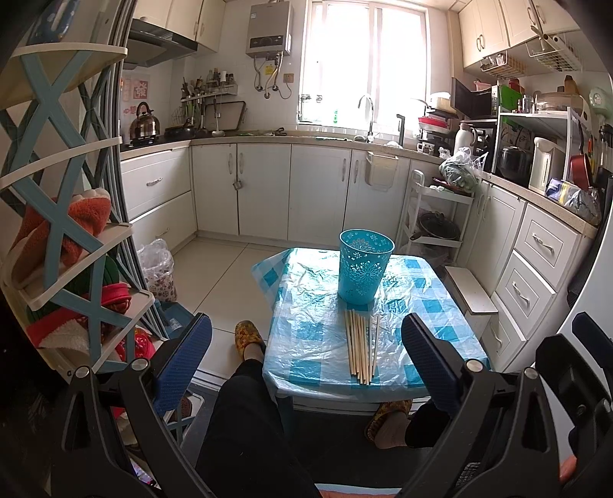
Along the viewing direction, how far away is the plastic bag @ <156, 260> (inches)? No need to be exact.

39

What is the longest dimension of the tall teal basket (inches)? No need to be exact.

8

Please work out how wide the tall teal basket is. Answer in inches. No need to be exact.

4

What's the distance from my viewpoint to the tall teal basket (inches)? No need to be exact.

21

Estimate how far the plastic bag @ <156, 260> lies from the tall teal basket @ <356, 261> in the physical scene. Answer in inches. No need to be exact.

38

